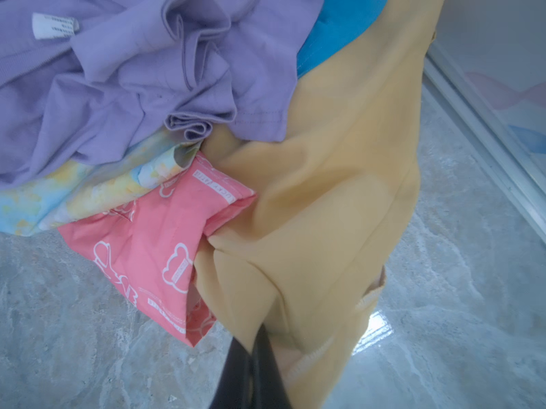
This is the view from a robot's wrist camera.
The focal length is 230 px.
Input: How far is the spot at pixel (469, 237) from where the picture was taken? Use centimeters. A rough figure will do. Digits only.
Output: 23
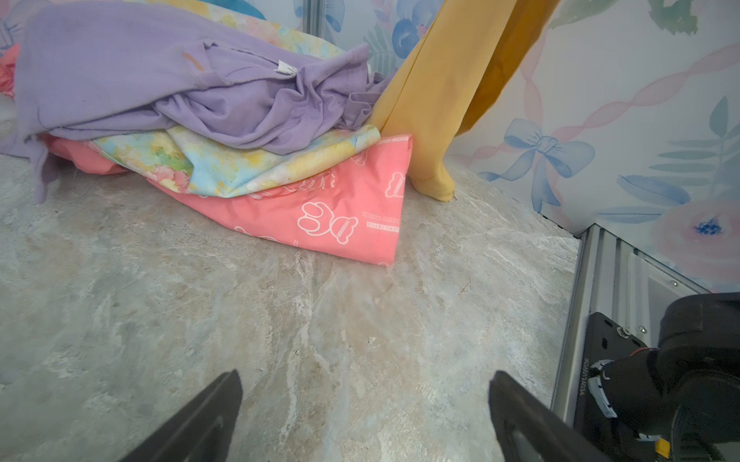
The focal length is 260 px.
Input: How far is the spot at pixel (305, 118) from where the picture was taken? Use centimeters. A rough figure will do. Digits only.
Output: 34
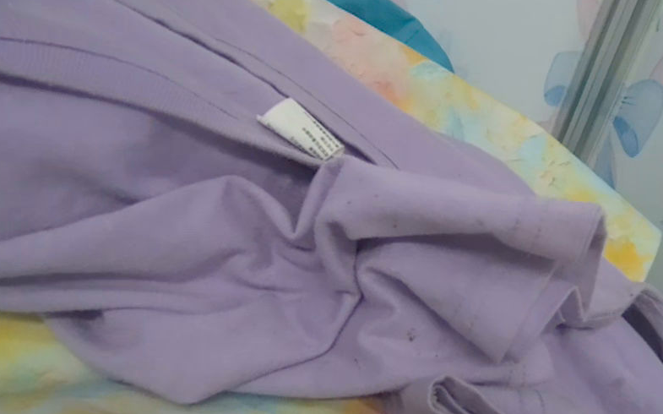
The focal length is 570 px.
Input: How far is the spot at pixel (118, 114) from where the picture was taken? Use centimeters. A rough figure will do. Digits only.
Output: 19
